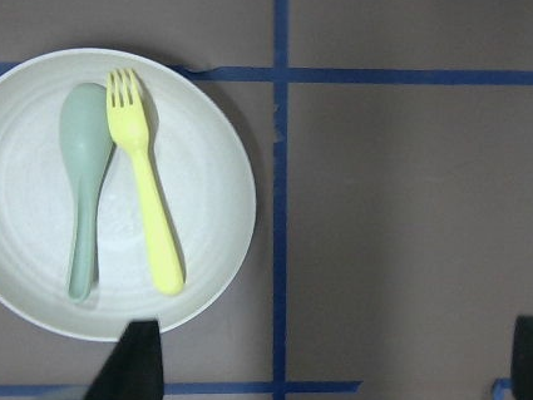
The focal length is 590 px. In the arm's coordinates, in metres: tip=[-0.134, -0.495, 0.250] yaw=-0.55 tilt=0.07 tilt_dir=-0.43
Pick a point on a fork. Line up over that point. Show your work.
Fork: at (128, 127)
Where the gripper would land: (291, 174)
Offset right in the picture ≈ -0.105 m
Offset up in the picture ≈ 0.038 m
Picture right, in the arm's axes = (cos(yaw), sin(yaw)) = (cos(-0.55), sin(-0.55)) = (0.853, -0.523)
Picture up, in the arm's axes = (-sin(yaw), cos(yaw)) = (0.523, 0.853)
Move = offset right × picture right + offset up × picture up = -0.105 × (0.853, -0.523) + 0.038 × (0.523, 0.853) = (-0.070, 0.087) m
Target = tip + move = (-0.134, -0.495) + (-0.070, 0.087) = (-0.204, -0.408) m
Distance to move = √((-0.070)² + 0.087²) = 0.112 m
Lined up before moving (within 0.02 m)? 0.112 ≥ 0.02, so no
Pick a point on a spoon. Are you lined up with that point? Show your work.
Spoon: at (87, 146)
Where the gripper would land: (291, 174)
Offset right in the picture ≈ -0.134 m
Offset up in the picture ≈ 0.025 m
Picture right, in the arm's axes = (cos(yaw), sin(yaw)) = (cos(-0.55), sin(-0.55)) = (0.853, -0.523)
Picture up, in the arm's axes = (-sin(yaw), cos(yaw)) = (0.523, 0.853)
Move = offset right × picture right + offset up × picture up = -0.134 × (0.853, -0.523) + 0.025 × (0.523, 0.853) = (-0.101, 0.091) m
Target = tip + move = (-0.134, -0.495) + (-0.101, 0.091) = (-0.235, -0.404) m
Distance to move = √((-0.101)² + 0.091²) = 0.136 m
Lined up (within 0.02 m)? 0.136 ≥ 0.02, so no
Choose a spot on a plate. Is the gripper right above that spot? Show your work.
Plate: at (9, 193)
Where the gripper would land: (291, 174)
Offset right in the picture ≈ -0.193 m
Offset up in the picture ≈ -0.008 m
Picture right, in the arm's axes = (cos(yaw), sin(yaw)) = (cos(-0.55), sin(-0.55)) = (0.853, -0.523)
Picture up, in the arm's axes = (-sin(yaw), cos(yaw)) = (0.523, 0.853)
Move = offset right × picture right + offset up × picture up = -0.193 × (0.853, -0.523) + (-0.008) × (0.523, 0.853) = (-0.169, 0.094) m
Target = tip + move = (-0.134, -0.495) + (-0.169, 0.094) = (-0.303, -0.401) m
Distance to move = √((-0.169)² + 0.094²) = 0.193 m
Lined up (within 0.02 m)? 0.193 ≥ 0.02, so no
